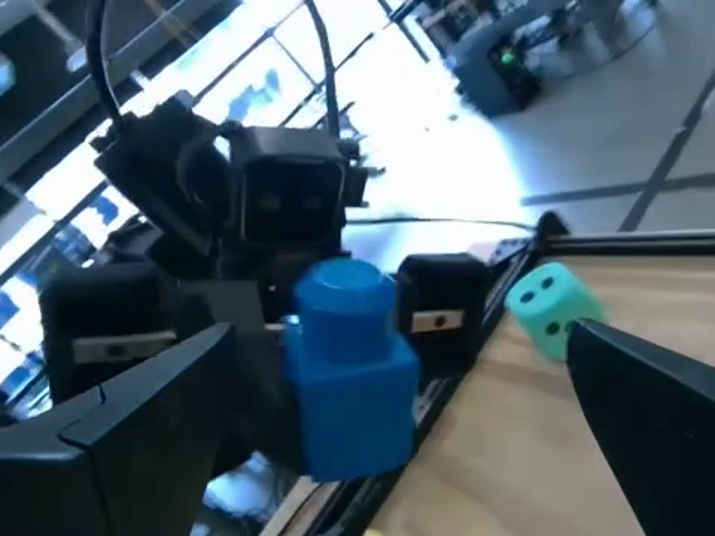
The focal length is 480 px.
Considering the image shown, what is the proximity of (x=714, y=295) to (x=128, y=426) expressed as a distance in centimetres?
57.3

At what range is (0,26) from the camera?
11.496ft

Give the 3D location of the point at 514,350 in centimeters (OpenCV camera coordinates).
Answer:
(20.4, 10.7, 62.7)

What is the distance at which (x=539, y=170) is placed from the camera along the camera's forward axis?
2.666 m

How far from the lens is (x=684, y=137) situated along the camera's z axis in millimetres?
2000

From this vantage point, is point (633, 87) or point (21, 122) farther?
point (21, 122)

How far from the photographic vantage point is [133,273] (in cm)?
18.3

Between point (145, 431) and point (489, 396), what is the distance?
585 millimetres

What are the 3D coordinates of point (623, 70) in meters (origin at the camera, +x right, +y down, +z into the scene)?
(1.563, -1.160, 2.793)

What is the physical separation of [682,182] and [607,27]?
1.721 metres

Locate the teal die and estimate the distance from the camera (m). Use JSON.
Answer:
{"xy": [550, 307], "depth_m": 0.524}

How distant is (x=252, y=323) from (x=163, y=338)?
44 millimetres

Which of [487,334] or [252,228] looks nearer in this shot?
[252,228]

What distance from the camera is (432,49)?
4.181 metres

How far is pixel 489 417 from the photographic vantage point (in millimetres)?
580

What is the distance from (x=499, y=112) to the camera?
140.95 inches

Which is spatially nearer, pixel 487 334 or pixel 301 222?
pixel 301 222

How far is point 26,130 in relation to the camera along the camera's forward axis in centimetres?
376.7
